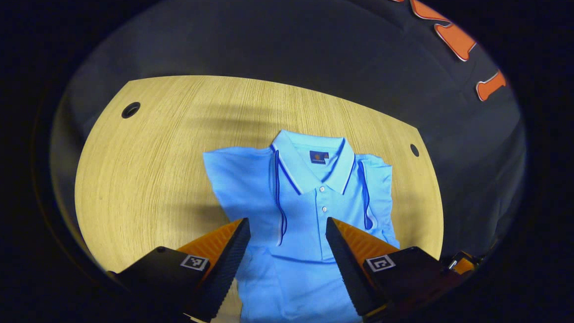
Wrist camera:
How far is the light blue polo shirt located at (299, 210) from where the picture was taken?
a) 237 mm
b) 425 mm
a
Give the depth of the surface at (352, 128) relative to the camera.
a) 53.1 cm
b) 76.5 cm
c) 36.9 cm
c
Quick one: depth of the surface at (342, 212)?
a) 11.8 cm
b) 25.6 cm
b
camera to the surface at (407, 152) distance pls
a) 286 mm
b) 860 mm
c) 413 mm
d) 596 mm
c
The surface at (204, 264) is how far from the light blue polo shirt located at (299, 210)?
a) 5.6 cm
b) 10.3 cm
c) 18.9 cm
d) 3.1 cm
c
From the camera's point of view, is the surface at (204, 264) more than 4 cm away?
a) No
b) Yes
b
